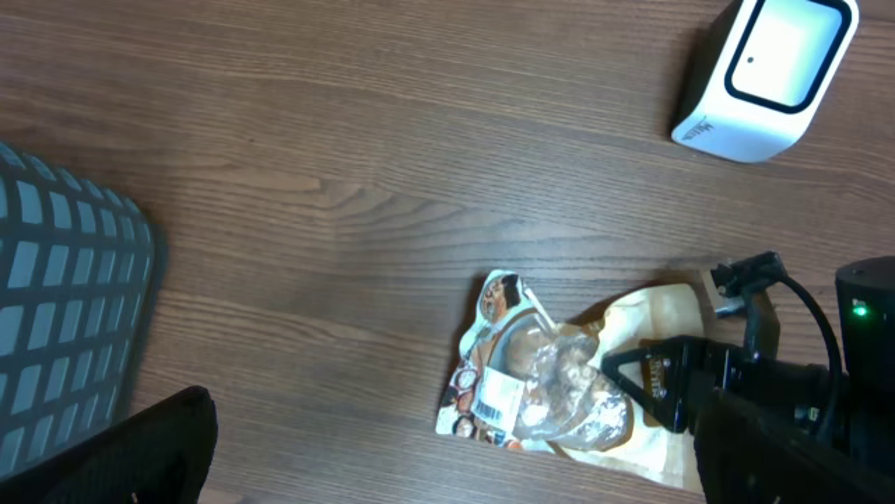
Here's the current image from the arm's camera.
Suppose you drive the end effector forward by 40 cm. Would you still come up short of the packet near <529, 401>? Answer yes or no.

No

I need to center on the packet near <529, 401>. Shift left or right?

Right

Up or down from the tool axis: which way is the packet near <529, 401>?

Down

